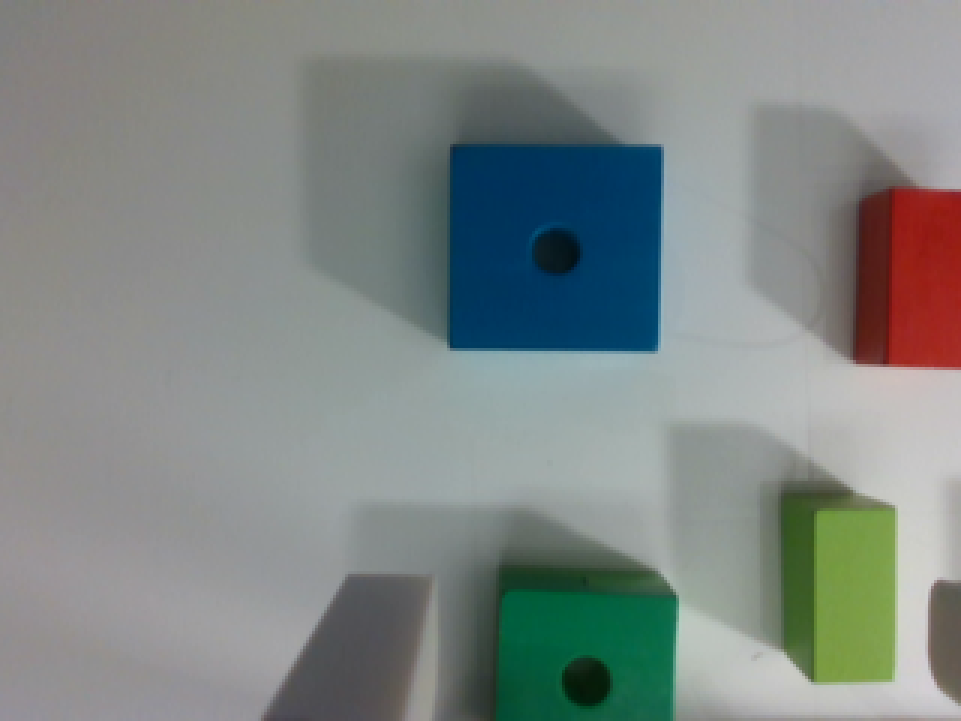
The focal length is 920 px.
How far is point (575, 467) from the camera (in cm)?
33.8
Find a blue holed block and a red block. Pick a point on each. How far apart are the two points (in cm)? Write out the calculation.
Blue holed block: at (557, 223), depth ~ 30.6 cm
Red block: at (908, 253), depth ~ 30.6 cm
Offset in the image plane ~ 11.6 cm
Depth offset = 30.6 - 30.6 = 0.0 cm
Straight-line distance = sqrt(offset in the image plane**2 + depth offset**2) = sqrt(11.6**2 + 0.0**2) = 11.6 cm
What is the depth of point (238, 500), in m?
0.339
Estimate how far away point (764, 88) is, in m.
0.332
